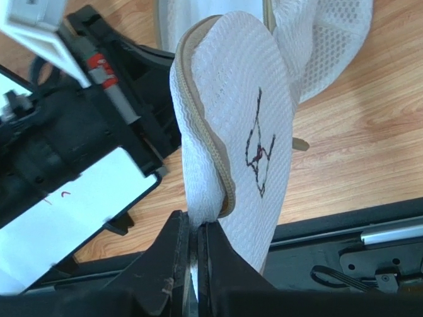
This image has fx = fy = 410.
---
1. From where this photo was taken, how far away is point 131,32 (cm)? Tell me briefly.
43.8 cm or so.
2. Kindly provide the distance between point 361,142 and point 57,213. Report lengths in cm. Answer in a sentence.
My estimate is 35.5 cm.
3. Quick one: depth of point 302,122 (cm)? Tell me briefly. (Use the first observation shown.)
38.1 cm from the camera.
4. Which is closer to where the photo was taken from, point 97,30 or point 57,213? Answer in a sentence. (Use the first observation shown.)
Point 97,30 is nearer.
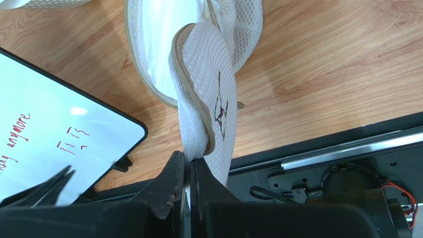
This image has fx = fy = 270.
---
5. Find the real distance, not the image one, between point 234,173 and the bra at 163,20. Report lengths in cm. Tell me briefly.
Best guess: 25.0 cm.
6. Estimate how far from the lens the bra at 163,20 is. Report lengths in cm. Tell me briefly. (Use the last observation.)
27.9 cm or so.
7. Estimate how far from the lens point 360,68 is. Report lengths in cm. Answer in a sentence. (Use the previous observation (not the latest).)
The camera is 34.4 cm from point 360,68.
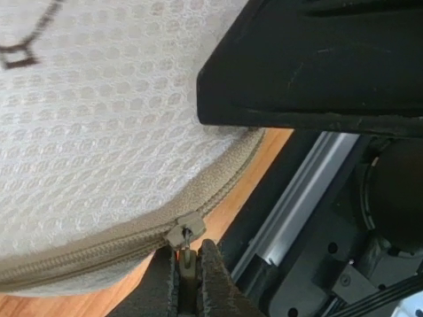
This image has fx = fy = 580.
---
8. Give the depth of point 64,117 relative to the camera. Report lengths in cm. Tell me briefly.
Depth: 13.7 cm.
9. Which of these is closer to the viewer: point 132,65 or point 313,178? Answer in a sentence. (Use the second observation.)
Point 313,178 is closest.
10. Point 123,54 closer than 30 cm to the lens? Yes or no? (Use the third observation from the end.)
yes
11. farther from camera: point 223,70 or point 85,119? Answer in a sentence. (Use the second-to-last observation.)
Point 85,119, it's more distant.
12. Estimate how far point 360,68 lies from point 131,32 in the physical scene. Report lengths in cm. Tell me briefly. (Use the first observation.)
Roughly 23.8 cm.
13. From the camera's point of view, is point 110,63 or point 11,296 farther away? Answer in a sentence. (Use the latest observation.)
It's point 11,296.
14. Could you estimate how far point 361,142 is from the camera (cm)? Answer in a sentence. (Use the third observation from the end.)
Its depth is about 36.2 cm.
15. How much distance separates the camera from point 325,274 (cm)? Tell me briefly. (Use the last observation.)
Approximately 30.2 cm.
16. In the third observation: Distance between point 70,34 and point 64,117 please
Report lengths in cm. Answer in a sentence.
That's roughly 2.0 cm.
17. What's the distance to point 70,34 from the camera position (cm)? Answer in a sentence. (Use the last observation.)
The depth is 13.7 cm.
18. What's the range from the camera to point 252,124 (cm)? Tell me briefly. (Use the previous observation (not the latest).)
Depth: 37.9 cm.
